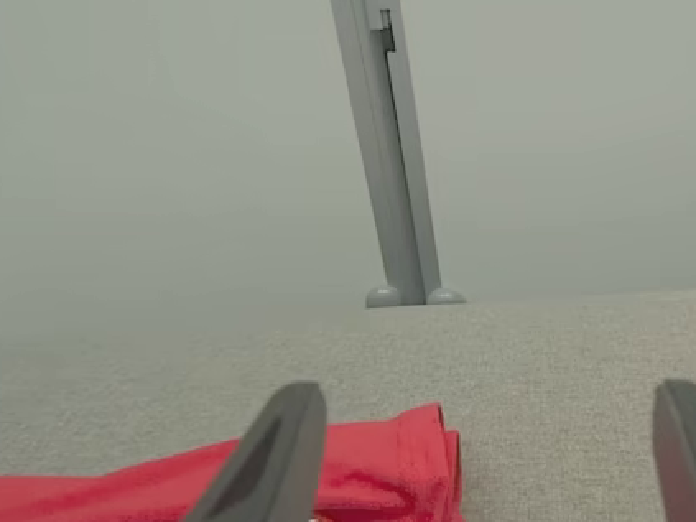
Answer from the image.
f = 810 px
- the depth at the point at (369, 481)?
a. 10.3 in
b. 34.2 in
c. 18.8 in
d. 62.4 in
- a.
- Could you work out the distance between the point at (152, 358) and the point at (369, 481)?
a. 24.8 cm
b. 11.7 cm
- a.
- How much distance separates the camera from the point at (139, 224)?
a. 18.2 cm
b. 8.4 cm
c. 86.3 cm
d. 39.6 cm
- c.
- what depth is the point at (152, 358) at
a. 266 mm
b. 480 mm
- b.
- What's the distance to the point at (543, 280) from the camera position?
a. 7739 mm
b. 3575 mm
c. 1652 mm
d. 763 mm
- d.
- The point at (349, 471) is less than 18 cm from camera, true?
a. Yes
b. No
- b.
